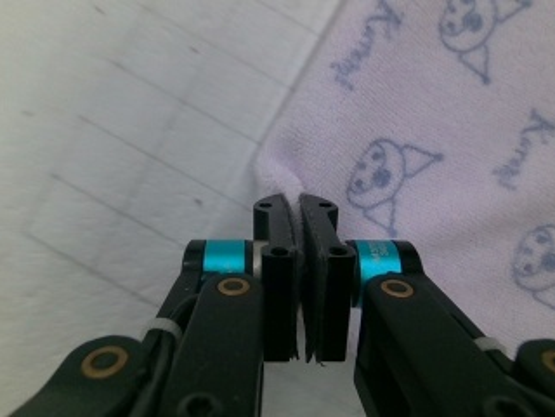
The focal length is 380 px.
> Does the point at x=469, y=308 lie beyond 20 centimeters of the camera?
no
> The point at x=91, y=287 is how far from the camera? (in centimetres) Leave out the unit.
11.3
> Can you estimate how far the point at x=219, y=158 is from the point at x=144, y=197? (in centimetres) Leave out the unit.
2.6
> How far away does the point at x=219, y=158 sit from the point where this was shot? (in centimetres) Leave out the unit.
11.6
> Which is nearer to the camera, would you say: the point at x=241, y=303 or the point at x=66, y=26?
point at x=241, y=303
